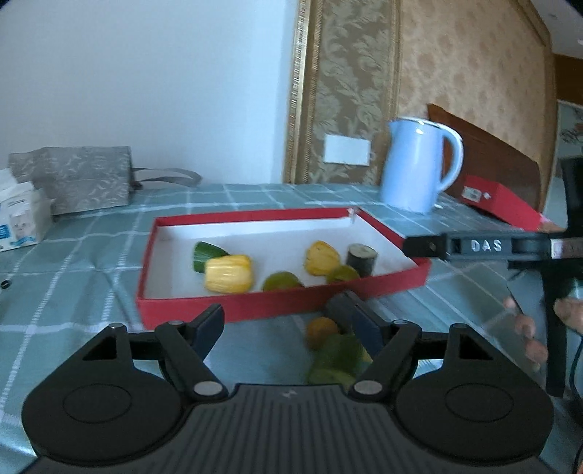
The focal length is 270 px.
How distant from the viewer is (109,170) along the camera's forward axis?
1.403 feet

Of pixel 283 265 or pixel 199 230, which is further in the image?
pixel 199 230

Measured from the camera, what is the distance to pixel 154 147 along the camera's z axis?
0.703 meters

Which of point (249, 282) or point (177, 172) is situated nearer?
point (249, 282)

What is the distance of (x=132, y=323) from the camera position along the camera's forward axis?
8.14 inches

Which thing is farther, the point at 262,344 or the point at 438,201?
the point at 438,201

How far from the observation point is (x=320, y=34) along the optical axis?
25.59 inches

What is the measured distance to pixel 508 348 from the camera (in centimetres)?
20.2

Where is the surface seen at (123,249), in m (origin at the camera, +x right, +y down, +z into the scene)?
(-0.227, 0.008, 0.325)

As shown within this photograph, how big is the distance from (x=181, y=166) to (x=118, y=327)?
2.533ft

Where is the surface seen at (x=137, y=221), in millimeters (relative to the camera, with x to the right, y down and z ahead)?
(-257, -37, 412)

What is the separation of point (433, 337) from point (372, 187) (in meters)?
0.786

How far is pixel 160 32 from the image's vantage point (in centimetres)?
55.4

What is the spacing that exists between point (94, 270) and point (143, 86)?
625mm

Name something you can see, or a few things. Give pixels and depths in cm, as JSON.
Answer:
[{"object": "pale blue kettle", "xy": [415, 168], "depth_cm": 60.3}, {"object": "dark cane stub", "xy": [362, 259], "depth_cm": 29.5}, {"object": "yellow jackfruit chunk", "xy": [228, 274], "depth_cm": 25.6}, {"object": "red lid", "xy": [502, 201], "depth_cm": 64.2}, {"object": "blurred orange fruit", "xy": [321, 332], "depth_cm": 20.5}, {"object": "shallow red box", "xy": [233, 310], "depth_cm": 22.2}]

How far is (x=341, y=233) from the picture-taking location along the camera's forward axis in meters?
0.429

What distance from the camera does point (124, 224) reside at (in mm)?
395

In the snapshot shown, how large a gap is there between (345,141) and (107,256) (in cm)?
76.1
